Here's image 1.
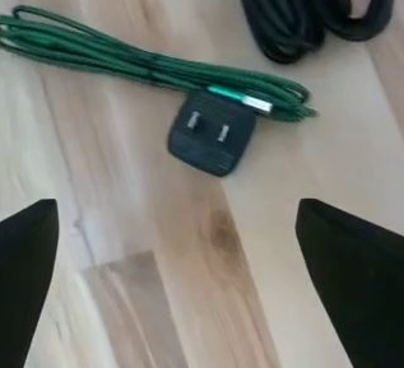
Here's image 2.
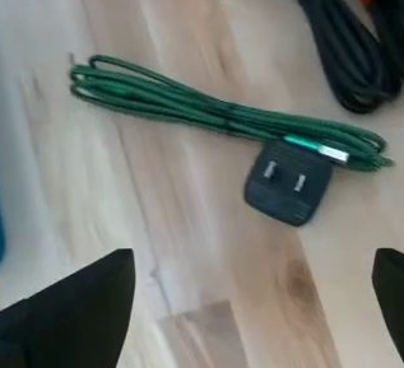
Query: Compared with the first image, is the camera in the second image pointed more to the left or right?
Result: left
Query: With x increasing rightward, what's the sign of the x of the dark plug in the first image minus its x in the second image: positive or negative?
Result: negative
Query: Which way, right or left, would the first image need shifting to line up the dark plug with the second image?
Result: right
